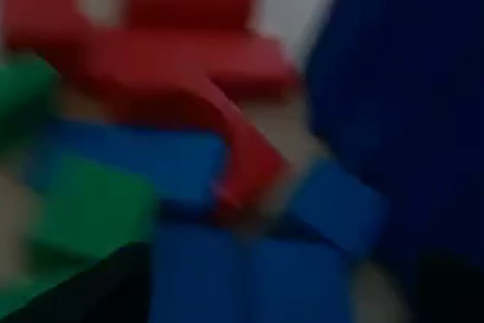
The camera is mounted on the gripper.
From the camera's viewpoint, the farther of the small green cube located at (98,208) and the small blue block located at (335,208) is the small blue block.
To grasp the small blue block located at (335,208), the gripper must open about 3.2 centimetres.
